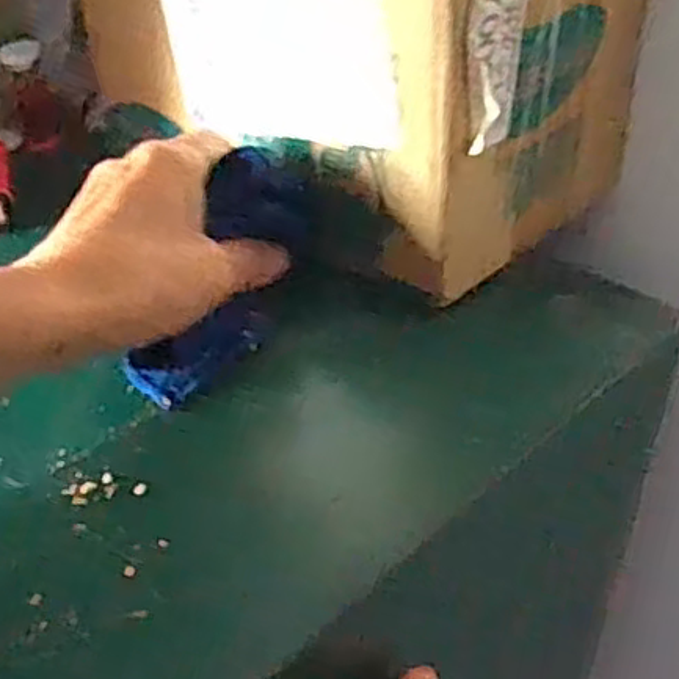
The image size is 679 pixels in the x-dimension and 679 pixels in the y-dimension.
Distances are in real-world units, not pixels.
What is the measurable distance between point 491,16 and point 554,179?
9.5cm

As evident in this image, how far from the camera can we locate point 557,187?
0.41 metres

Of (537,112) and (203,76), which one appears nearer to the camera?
(537,112)

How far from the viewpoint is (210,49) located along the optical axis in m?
0.41

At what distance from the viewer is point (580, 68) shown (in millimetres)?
383

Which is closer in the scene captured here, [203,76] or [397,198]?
[397,198]

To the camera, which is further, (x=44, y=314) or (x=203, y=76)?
(x=203, y=76)

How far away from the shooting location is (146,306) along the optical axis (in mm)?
316

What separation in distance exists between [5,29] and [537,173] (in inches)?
12.16

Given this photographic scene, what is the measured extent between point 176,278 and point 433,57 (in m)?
0.11

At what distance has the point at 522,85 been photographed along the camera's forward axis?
14.09 inches

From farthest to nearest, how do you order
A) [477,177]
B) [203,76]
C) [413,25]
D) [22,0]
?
[22,0], [203,76], [477,177], [413,25]

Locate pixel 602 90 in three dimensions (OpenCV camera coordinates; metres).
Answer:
(0.109, -0.103, 0.402)

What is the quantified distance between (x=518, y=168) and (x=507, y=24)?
6.2 cm

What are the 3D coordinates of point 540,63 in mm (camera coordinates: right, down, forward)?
(74, -102, 361)

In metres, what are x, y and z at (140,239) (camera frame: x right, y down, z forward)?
(-0.068, -0.034, 0.319)

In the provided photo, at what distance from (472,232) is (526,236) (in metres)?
0.04

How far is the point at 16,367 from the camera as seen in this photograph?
0.29 meters

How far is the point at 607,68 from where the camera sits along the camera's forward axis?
1.307ft

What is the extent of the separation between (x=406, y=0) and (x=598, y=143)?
0.446ft

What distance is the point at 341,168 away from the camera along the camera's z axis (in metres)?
0.38

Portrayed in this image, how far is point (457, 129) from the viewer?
13.21 inches

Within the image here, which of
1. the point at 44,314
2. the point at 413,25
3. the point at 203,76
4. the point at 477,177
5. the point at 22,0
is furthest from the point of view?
the point at 22,0
